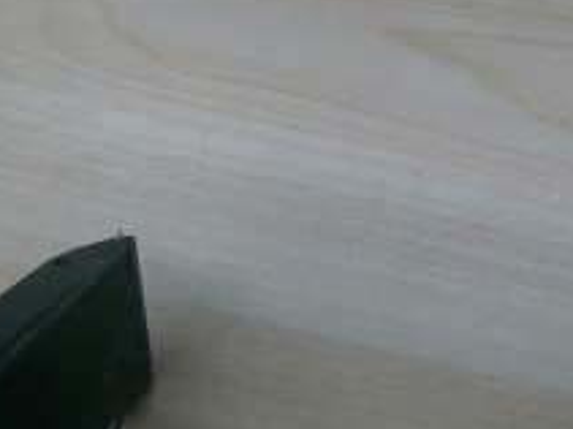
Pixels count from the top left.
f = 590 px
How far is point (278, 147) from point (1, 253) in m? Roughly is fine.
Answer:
0.05 m
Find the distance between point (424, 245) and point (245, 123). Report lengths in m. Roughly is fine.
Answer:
0.04 m
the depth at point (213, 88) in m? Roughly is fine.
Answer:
0.13 m
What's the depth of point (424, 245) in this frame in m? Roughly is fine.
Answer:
0.11 m
